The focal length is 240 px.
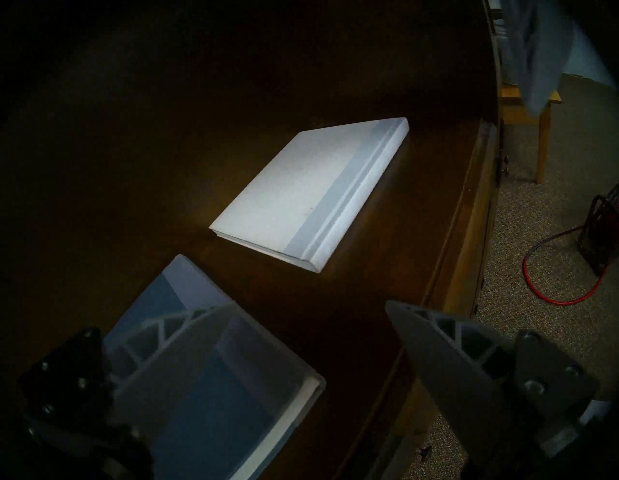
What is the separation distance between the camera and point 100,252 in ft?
0.759

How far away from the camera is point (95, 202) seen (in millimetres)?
220

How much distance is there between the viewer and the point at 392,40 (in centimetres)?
26.7

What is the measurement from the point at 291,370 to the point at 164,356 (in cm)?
9.1

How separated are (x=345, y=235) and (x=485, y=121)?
242 mm

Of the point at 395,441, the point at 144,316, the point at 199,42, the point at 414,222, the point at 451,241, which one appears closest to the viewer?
the point at 395,441

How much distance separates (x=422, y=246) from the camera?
18.6 centimetres

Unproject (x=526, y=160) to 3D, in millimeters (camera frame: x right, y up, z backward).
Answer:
(1174, 434, -1056)

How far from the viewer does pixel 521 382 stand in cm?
4.1

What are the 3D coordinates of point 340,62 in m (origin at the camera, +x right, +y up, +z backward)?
(0.049, 0.280, -0.337)

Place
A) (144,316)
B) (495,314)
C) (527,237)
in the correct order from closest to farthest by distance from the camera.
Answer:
1. (144,316)
2. (495,314)
3. (527,237)

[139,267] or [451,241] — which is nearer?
[451,241]

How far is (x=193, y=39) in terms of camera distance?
252mm

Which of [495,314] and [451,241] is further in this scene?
[495,314]

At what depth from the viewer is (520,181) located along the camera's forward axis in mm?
1005

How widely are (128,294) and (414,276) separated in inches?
12.47

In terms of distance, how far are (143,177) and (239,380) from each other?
0.812 feet

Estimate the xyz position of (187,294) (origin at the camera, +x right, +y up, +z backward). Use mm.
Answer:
(-121, -53, -225)

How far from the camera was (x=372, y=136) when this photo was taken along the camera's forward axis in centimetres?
29.0

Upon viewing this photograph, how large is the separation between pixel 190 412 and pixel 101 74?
33.4 cm

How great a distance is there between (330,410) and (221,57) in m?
0.412

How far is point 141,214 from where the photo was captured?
26.0cm
